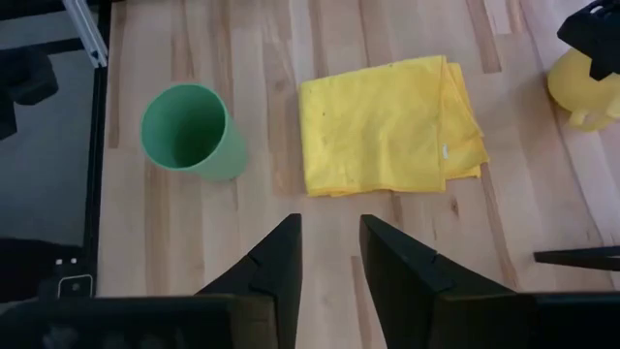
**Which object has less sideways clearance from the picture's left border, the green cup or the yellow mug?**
the green cup

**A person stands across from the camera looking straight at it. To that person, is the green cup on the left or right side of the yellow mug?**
right

